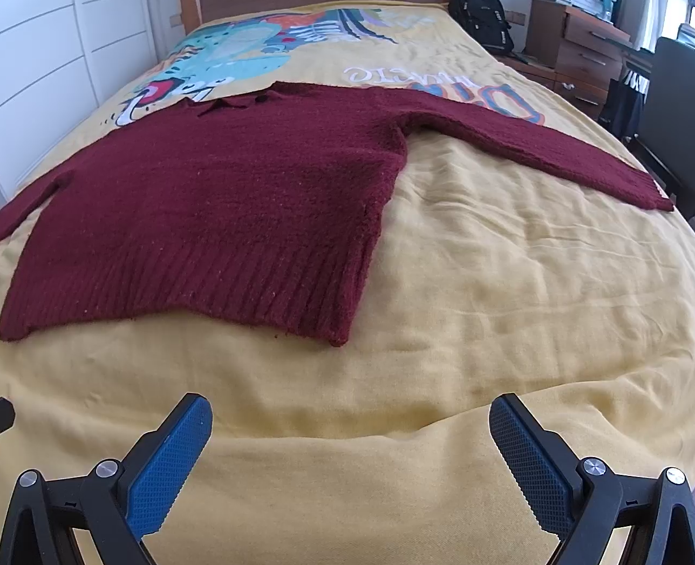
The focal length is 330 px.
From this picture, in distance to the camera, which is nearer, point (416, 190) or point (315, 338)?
point (315, 338)

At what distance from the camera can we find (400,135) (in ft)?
1.101

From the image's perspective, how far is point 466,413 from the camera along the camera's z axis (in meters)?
0.172

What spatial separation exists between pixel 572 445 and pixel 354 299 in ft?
0.538

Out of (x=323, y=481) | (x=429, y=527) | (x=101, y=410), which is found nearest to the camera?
(x=429, y=527)

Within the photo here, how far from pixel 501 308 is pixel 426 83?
0.502 metres

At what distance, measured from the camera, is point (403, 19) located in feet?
3.546

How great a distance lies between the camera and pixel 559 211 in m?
0.282

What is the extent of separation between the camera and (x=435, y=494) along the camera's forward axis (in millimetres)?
139

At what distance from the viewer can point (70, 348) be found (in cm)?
20.6

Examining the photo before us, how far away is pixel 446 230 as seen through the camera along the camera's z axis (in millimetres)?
261

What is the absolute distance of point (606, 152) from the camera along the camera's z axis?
0.371m

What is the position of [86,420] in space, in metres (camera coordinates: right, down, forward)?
(-0.189, 0.096, 0.170)

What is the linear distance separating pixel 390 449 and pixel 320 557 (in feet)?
0.227

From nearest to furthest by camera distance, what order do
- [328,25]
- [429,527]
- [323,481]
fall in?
[429,527] < [323,481] < [328,25]

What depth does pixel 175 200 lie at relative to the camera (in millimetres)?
292

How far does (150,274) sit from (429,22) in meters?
1.481

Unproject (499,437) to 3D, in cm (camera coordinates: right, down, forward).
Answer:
(5.2, 5.3, 9.7)

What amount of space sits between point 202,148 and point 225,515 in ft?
1.248

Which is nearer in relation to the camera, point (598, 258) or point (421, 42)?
point (598, 258)

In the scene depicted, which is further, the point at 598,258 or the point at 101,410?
the point at 598,258

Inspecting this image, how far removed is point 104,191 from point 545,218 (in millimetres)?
491

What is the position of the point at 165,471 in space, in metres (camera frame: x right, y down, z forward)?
(-0.050, 0.051, 0.070)
